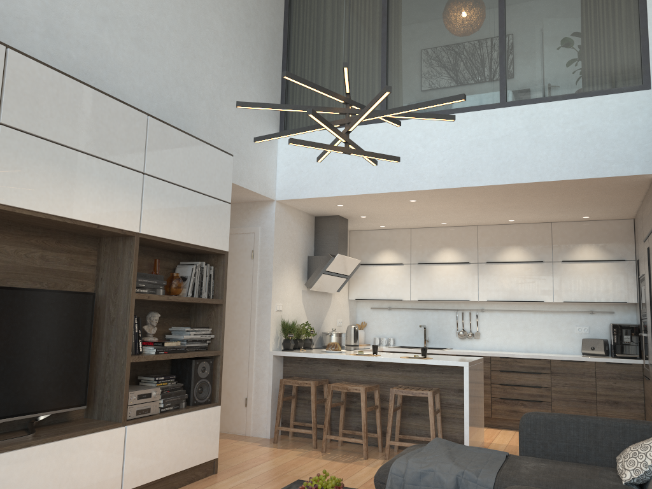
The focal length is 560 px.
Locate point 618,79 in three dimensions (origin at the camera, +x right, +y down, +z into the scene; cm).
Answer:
(245, -138, 473)

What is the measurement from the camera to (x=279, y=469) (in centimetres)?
445

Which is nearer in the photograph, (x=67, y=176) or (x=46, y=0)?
(x=67, y=176)

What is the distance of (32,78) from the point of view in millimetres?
2906

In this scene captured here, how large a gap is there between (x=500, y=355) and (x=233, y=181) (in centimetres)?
365

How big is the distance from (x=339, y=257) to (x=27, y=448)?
4.07 meters

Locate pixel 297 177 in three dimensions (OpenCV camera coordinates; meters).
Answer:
(-0.29, -0.69, 5.83)

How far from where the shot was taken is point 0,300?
115 inches

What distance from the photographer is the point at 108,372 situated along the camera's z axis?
11.5 feet

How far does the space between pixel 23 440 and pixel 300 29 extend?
480 cm

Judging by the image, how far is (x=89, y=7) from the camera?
3.71 metres

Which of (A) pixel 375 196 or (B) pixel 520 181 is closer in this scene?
(B) pixel 520 181

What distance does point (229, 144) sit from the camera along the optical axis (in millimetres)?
5151

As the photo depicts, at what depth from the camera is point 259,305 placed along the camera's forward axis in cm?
581

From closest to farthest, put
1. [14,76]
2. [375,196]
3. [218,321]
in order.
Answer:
1. [14,76]
2. [218,321]
3. [375,196]

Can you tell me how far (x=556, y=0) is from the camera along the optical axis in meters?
5.02

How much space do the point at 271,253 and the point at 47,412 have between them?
9.79ft

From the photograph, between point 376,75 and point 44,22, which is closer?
point 44,22

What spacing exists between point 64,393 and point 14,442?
460 mm

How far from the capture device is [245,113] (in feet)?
17.8

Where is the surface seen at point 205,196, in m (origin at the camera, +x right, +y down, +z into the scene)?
(-0.90, -0.36, 4.23)

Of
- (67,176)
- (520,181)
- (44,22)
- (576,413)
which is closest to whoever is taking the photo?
(67,176)

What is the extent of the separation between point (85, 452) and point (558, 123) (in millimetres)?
4329
